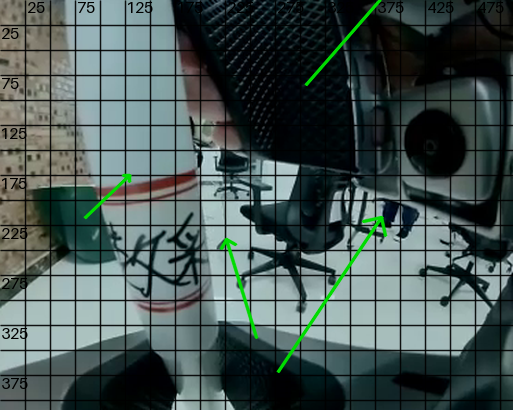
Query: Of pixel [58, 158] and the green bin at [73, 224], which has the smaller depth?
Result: The green bin at [73, 224].
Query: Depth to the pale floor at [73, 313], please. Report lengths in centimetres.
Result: 75.5 centimetres.
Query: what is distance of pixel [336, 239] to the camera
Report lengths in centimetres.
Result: 116.4 centimetres.
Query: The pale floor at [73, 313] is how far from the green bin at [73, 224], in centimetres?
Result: 56.7 centimetres.
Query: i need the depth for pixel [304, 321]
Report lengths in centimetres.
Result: 105.1 centimetres.
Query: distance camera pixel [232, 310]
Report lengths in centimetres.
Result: 106.3 centimetres.
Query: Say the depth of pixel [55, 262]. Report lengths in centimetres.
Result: 110.5 centimetres.
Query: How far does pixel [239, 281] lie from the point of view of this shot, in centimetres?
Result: 126.7 centimetres.
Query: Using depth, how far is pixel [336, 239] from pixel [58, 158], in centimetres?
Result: 210.2 centimetres.
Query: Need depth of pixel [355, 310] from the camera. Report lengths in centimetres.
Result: 116.0 centimetres.
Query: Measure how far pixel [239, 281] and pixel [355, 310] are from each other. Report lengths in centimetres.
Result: 72.7 centimetres.
